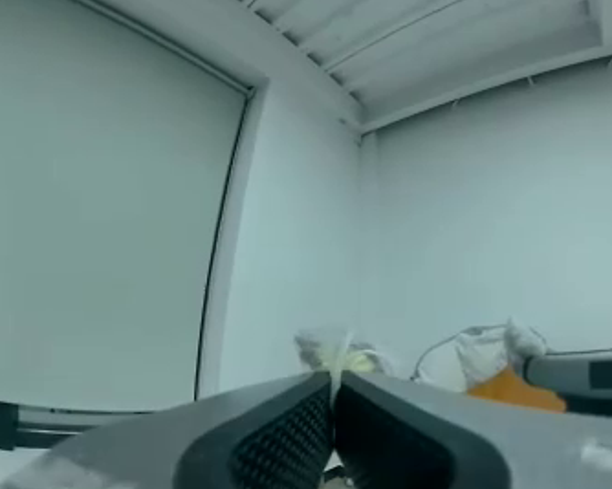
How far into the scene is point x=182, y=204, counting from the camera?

Approx. 1361 millimetres.

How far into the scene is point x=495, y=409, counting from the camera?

Approx. 65 millimetres.

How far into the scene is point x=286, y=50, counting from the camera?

Approx. 1600 millimetres.

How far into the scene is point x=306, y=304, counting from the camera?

Approx. 1625 millimetres.

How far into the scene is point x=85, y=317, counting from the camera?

Approx. 999 millimetres.

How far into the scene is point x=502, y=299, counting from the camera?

Approx. 1305 millimetres.

